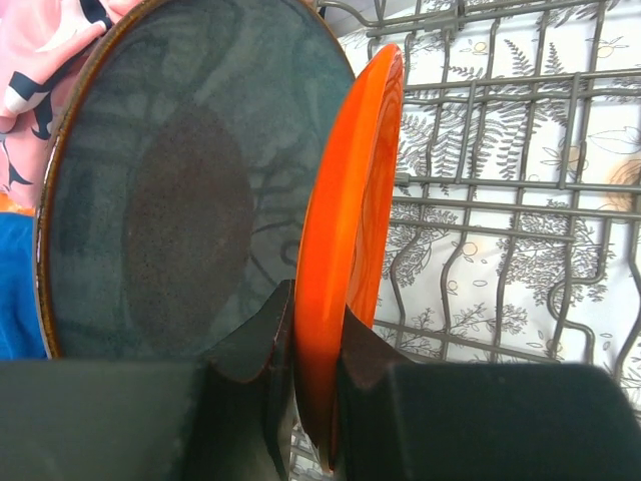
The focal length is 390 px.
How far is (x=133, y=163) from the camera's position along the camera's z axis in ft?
0.407

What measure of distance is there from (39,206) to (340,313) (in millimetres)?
79

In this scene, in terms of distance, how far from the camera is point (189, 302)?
0.167 meters

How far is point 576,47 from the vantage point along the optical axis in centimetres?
24.1

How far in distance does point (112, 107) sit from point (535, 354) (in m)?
0.238

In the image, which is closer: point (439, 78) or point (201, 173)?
point (201, 173)

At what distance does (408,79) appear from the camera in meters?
0.290

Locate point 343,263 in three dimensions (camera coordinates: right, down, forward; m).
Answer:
(0.007, 0.004, 0.089)

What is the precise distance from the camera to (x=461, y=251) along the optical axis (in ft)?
0.824

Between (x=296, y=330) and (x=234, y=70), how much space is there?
0.111 metres

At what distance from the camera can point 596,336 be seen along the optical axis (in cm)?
21.0

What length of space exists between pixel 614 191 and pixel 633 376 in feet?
0.324

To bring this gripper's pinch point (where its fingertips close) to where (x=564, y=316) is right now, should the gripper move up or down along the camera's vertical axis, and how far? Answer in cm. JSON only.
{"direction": "down", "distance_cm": 2.2}

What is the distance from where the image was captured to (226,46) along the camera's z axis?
14.4cm

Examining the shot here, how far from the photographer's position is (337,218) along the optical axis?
89mm

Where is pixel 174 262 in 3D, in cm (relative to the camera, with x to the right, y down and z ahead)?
(-5.4, 0.7, 15.5)

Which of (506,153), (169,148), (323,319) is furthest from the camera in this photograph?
(506,153)

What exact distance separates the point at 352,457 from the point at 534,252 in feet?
0.698

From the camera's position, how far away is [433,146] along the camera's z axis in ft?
0.887

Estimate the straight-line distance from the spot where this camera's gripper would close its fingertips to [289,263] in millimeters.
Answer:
83

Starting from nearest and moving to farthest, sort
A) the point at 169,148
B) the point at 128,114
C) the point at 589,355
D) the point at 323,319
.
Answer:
the point at 323,319 < the point at 128,114 < the point at 169,148 < the point at 589,355

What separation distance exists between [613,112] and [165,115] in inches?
9.65

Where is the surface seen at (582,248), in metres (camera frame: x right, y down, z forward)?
(0.153, 0.002, 0.221)

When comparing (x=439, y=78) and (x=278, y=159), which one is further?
(x=439, y=78)

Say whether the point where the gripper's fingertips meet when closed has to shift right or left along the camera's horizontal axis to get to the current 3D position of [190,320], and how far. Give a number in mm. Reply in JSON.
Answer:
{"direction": "left", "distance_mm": 51}

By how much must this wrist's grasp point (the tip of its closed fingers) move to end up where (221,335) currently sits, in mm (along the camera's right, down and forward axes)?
(-42, 26, 39)

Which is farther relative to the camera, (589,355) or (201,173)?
(589,355)
